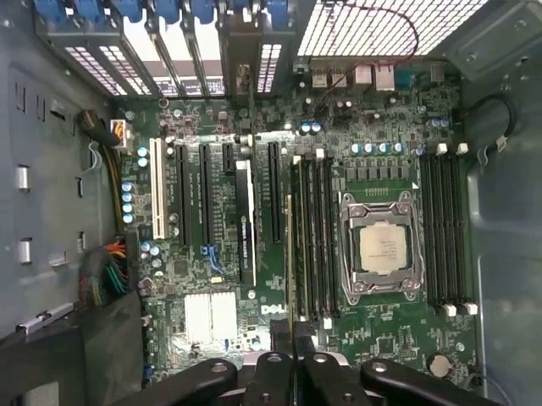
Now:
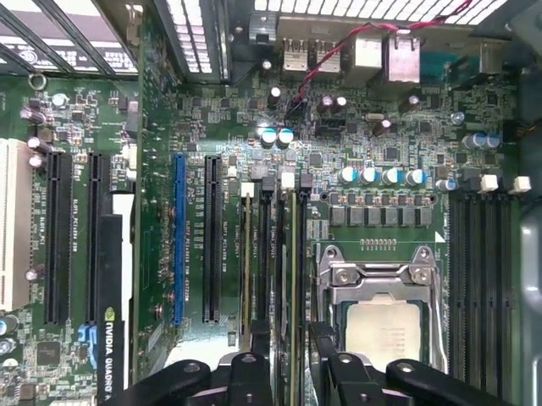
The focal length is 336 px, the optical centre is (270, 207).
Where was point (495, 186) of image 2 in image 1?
[446, 150]
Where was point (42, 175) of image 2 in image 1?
[170, 159]
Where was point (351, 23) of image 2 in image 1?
[352, 58]
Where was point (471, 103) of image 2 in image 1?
[430, 99]
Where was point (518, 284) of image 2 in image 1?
[467, 211]
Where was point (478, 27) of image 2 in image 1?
[427, 56]
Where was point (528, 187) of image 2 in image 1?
[466, 149]
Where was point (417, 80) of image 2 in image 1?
[393, 89]
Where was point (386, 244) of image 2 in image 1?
[381, 191]
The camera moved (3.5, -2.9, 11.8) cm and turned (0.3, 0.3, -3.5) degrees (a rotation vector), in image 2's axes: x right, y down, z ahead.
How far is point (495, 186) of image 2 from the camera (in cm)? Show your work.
Match in image 1: (446, 150)
Lens distortion: small
Corrected for the turn = (446, 150) rotated by (-0.3, -0.3, 3.5) degrees = (447, 163)
Disparity in x = 447 - 495 = -48 px
Pixels from centre = 447 - 270 = 177 px
Depth = (focal length * move right - pixels from centre * move ahead) / disparity = (336 * 3.5 - 177 * 11.8) / (-48) = (1176 - 2088.6) / (-48) = -912.6 / (-48) = 19.0 cm
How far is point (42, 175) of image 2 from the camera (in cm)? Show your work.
Match in image 1: (170, 159)
Lens distortion: small
Corrected for the turn = (170, 159) rotated by (-0.3, -0.3, 3.5) degrees = (171, 155)
Disparity in x = 171 - 42 = 129 px
Pixels from centre = 171 - 270 = -99 px
Depth = (focal length * move right - pixels from centre * move ahead) / disparity = (336 * 3.5 - (-99) * 11.8) / 129 = (1176 - (-1168.2)) / 129 = 2344.2 / 129 = 18.2 cm
